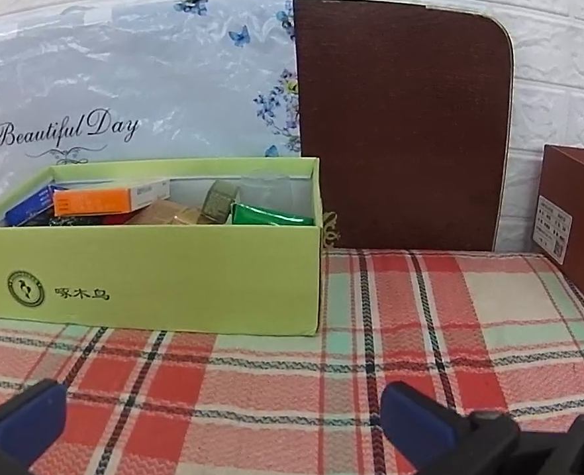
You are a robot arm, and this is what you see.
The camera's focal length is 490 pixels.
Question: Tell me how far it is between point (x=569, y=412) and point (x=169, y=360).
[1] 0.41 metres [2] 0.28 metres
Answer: 2

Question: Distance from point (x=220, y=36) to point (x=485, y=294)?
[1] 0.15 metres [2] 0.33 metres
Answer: 2

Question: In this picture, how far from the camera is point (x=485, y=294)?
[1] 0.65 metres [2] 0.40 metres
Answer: 2

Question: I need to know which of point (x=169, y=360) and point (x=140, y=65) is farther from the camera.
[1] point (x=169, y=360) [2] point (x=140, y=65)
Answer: 2

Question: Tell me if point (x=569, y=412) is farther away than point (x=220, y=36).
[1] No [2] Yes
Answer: 1

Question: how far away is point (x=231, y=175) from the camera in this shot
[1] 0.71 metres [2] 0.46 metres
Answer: 2

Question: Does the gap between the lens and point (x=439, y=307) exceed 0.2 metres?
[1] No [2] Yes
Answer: 2

